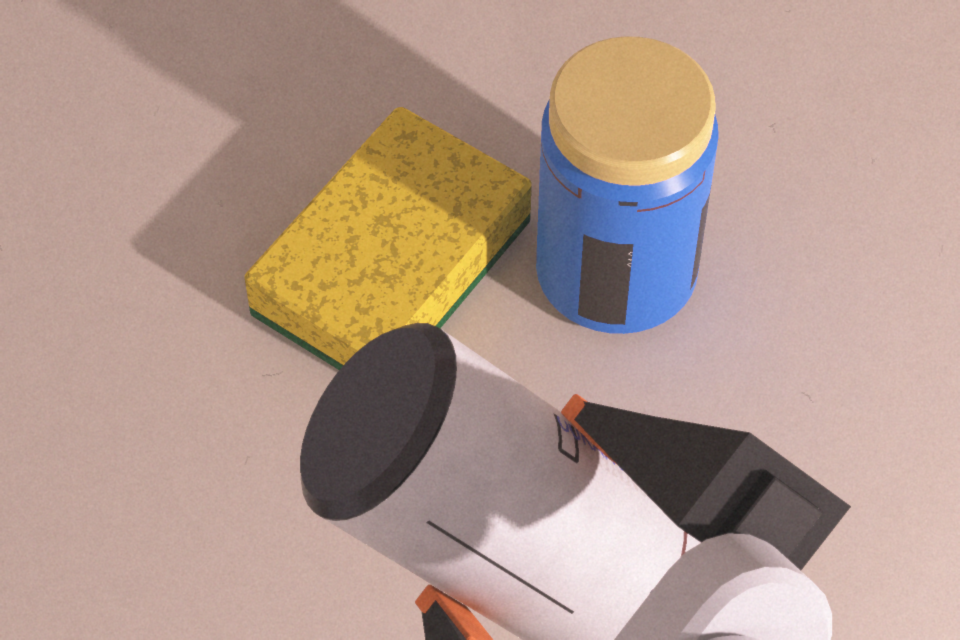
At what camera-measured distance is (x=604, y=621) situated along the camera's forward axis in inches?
27.24

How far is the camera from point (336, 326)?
0.922 m

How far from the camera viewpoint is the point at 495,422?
0.660 metres

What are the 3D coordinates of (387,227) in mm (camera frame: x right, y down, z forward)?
(-39, -39, 947)

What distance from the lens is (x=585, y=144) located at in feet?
2.807

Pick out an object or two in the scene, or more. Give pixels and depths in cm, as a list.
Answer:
- sponge (389, 240): 94.4 cm
- jar (624, 183): 86.1 cm

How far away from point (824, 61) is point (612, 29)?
98 millimetres

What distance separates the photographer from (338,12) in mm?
1046

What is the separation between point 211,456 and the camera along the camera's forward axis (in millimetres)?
923

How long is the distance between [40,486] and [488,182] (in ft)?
0.736

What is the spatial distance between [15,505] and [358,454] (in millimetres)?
294

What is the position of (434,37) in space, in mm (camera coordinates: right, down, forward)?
(-21, -129, 1039)

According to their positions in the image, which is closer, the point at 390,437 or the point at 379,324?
the point at 390,437

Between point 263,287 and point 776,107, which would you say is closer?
point 263,287

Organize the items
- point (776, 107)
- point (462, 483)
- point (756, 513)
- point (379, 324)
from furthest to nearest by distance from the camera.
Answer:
point (776, 107)
point (379, 324)
point (462, 483)
point (756, 513)

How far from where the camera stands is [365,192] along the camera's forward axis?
957 millimetres

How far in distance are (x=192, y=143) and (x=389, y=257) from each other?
12.4cm

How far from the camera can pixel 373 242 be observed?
0.943 meters
